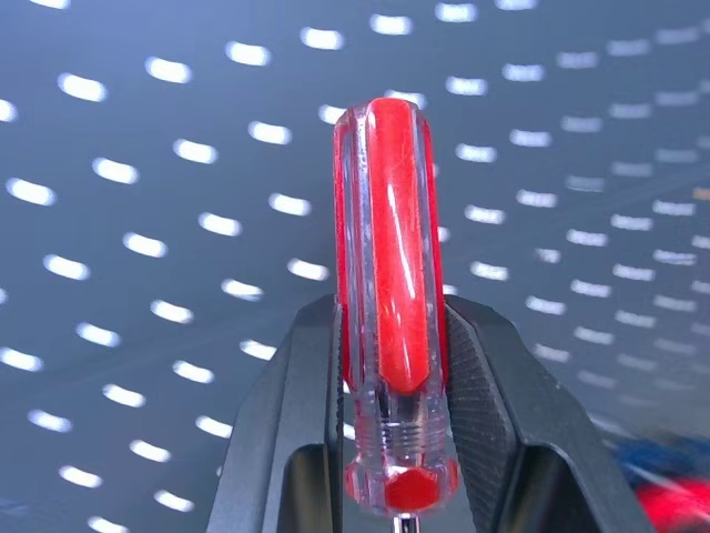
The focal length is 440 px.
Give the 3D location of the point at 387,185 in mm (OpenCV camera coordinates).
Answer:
(7, -17, 88)

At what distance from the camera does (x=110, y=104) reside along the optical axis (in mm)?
129

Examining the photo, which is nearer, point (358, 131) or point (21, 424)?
point (358, 131)

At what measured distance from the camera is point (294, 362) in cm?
7.1

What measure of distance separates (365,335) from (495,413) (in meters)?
0.03

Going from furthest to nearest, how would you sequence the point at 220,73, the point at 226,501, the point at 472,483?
1. the point at 220,73
2. the point at 472,483
3. the point at 226,501

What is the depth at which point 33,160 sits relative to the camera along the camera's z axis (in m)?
0.13

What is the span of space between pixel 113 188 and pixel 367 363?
0.10 meters

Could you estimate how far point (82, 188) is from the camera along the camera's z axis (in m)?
0.13

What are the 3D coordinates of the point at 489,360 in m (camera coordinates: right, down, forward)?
(0.022, 0.015, 0.070)

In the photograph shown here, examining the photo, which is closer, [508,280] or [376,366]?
[376,366]

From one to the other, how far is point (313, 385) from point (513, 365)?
0.103 ft

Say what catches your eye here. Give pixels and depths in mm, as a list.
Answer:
- slim red-handled screwdriver (386, 278): 85 mm

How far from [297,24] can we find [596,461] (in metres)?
0.14

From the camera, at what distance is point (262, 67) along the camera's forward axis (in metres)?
0.14

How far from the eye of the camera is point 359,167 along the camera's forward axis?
9.2cm

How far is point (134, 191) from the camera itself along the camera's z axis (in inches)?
5.35

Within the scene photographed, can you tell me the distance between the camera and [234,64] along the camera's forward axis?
0.440ft
